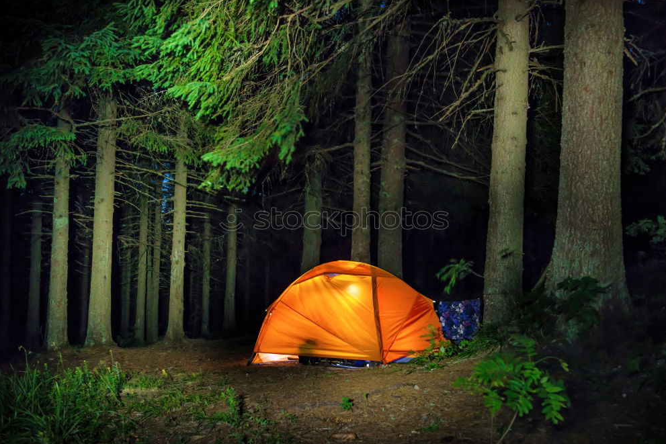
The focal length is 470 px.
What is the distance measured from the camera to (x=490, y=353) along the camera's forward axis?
568 cm

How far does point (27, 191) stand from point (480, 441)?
2087 centimetres

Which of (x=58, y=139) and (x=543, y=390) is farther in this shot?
(x=58, y=139)

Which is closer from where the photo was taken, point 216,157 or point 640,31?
point 216,157

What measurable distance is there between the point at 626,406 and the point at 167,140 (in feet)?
33.0

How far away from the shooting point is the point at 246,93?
6.89 metres

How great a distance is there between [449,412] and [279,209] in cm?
1700

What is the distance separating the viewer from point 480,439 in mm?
3796

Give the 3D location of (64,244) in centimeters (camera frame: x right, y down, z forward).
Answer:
(-596, 49, 1049)

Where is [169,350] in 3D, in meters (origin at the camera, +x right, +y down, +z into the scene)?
(-3.69, 2.90, 10.68)

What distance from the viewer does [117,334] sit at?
24103 millimetres

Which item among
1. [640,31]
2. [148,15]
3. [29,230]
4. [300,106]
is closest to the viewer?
[300,106]

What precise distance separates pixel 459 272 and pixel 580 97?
243 centimetres

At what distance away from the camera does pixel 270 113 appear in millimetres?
6256

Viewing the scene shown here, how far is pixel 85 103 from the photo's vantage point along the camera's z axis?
481 inches

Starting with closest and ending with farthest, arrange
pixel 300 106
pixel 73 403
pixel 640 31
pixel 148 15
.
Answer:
pixel 73 403 < pixel 300 106 < pixel 148 15 < pixel 640 31

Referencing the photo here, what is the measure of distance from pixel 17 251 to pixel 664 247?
26.6 metres

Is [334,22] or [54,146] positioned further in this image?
[54,146]

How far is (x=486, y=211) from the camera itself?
46.7ft

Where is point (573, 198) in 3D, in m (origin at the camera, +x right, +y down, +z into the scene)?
(2.72, -0.27, 5.34)

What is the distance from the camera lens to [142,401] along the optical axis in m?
5.29

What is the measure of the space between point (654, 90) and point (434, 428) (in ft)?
20.7

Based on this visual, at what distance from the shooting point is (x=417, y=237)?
65.6 ft
